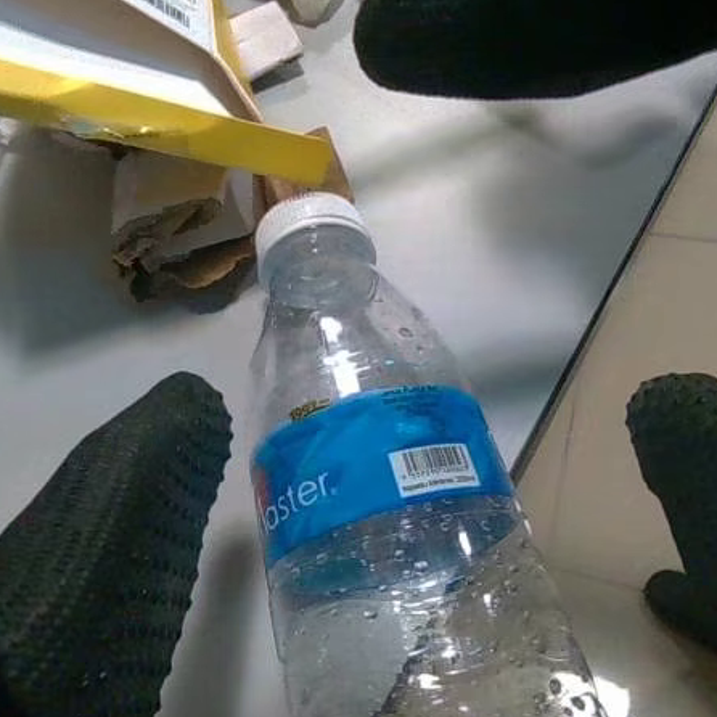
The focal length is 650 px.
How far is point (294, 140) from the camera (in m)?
0.142
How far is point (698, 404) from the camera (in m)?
0.086
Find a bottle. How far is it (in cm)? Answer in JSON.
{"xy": [385, 515], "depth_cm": 10.1}
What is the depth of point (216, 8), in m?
0.178
